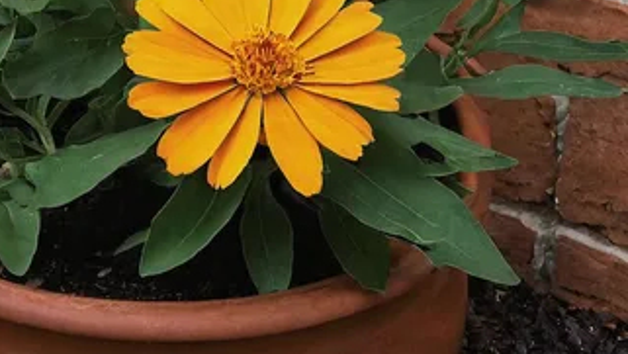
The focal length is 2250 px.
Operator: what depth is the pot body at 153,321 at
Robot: approx. 83.2 centimetres
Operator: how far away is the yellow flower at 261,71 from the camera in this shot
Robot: approx. 79.6 centimetres
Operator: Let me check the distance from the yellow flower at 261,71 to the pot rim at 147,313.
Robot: approx. 10.6 centimetres
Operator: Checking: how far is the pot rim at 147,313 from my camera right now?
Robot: approx. 83.4 centimetres
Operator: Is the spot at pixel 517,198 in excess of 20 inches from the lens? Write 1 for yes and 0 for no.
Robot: 1
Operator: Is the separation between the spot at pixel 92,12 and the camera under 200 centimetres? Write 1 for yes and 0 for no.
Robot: 1
